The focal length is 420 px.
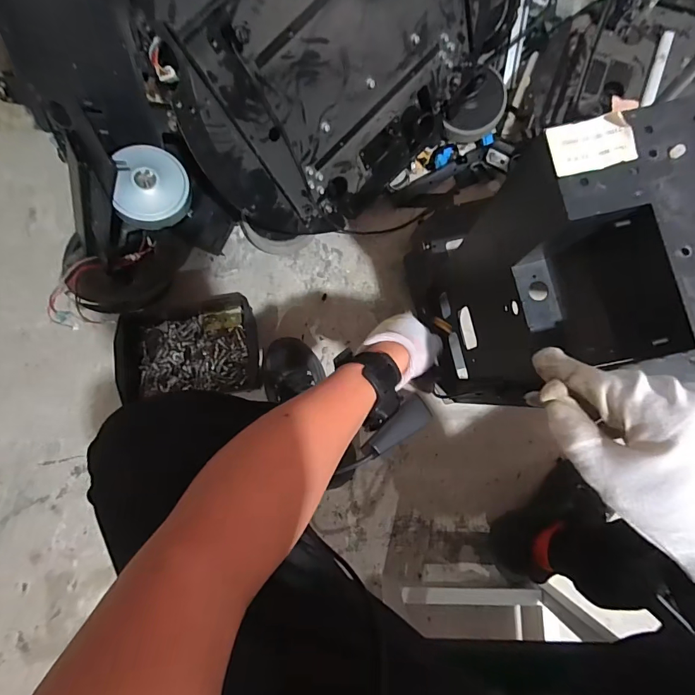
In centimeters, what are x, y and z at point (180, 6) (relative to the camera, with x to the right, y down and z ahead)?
(-18.4, -37.7, 45.9)

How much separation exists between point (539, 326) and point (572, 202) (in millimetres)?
139

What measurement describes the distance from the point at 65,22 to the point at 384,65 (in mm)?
459

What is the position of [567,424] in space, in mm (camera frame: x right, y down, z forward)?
(131, 46, 249)

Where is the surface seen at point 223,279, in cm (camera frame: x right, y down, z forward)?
(-25.0, -13.8, 84.3)

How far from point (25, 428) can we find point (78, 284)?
327 mm

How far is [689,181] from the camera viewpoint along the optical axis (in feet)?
1.05

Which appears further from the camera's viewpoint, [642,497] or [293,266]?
[293,266]

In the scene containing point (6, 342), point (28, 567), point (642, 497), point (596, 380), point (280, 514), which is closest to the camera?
point (642, 497)

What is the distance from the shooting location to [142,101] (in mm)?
635

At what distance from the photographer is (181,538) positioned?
0.756ft

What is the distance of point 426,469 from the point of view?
2.507ft

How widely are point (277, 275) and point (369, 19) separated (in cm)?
44.8

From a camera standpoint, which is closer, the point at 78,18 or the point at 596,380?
the point at 596,380

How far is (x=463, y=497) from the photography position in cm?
75.8

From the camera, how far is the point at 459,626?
2.328ft

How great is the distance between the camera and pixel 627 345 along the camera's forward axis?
37.1 cm

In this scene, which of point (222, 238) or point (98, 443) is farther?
point (222, 238)

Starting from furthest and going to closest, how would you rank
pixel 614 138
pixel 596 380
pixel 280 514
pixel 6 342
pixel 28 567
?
pixel 6 342, pixel 28 567, pixel 614 138, pixel 280 514, pixel 596 380

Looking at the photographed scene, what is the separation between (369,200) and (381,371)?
0.57m

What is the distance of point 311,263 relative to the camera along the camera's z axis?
33.34 inches

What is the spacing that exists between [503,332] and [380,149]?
1.414ft

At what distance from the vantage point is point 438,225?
83.2 centimetres
